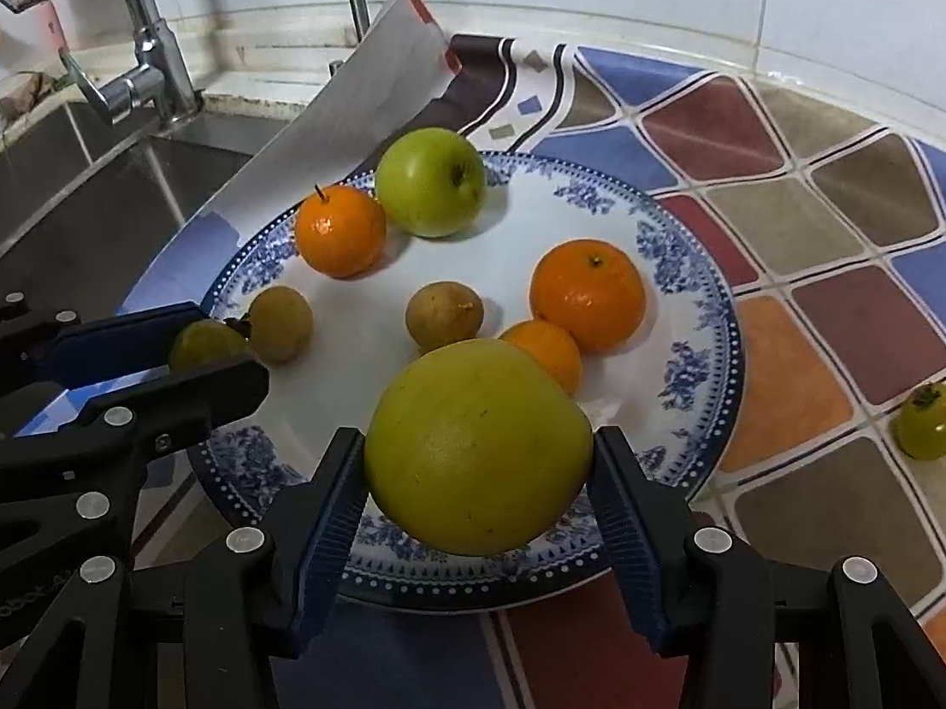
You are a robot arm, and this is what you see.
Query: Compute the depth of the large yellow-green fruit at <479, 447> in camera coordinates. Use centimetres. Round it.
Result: Approximately 10 cm
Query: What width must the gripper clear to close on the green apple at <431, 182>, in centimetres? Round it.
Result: Approximately 5 cm
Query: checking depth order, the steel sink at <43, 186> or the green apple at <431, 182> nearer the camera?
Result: The green apple
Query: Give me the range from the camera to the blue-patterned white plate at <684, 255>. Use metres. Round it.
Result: Approximately 0.21 m
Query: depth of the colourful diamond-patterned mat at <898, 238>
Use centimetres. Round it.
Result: Approximately 22 cm
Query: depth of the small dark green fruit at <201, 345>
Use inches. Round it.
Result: Approximately 5 in
